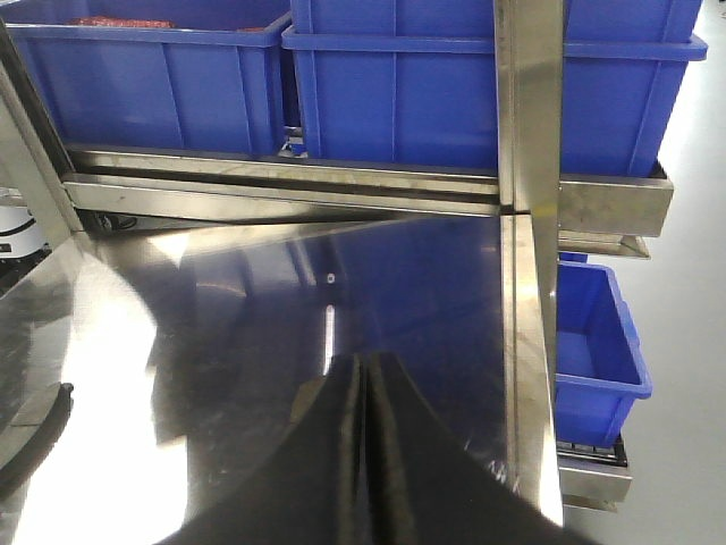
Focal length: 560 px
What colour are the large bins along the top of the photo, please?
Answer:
Blue
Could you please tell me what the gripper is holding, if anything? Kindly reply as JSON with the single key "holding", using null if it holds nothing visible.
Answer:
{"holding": null}
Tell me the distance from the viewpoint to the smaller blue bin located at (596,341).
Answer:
About 120.4 cm.
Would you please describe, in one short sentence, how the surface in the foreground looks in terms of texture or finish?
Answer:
It is smooth and shiny, with bright glare and reflections on it.
